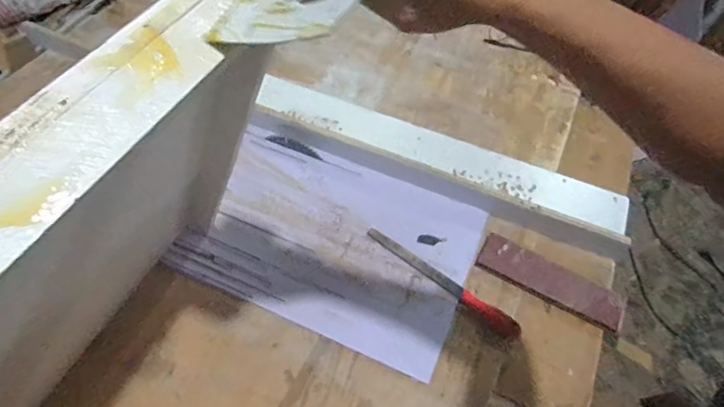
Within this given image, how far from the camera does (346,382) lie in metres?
0.69

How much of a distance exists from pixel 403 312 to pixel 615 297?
1.216 ft

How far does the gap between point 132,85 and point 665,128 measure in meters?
0.36

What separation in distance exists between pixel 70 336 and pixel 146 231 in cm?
19.4

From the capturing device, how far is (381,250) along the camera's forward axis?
827 mm

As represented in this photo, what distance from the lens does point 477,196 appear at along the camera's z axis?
876 millimetres

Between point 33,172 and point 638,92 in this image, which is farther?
point 638,92

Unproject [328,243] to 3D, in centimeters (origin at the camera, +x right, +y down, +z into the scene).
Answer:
(-6.2, 7.3, 83.9)

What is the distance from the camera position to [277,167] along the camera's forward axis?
935 mm

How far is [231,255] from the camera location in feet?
2.69

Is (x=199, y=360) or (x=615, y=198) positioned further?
(x=615, y=198)

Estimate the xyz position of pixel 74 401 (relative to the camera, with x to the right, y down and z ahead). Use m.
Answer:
(-0.420, 0.290, 0.667)

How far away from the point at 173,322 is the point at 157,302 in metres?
0.05

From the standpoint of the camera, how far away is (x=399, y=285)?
2.585 feet

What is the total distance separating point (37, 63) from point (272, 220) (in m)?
0.76

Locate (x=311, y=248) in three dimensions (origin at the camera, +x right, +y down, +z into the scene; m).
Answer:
(-0.092, 0.083, 0.831)

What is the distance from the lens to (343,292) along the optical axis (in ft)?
2.56

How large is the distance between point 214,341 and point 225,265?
5.24 inches

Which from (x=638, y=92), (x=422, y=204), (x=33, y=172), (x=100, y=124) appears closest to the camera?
(x=33, y=172)

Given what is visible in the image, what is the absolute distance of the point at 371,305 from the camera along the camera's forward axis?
764 mm

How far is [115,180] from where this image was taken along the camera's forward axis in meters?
0.76

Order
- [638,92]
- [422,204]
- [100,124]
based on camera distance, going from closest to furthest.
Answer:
[100,124] → [638,92] → [422,204]

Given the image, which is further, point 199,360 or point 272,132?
point 272,132
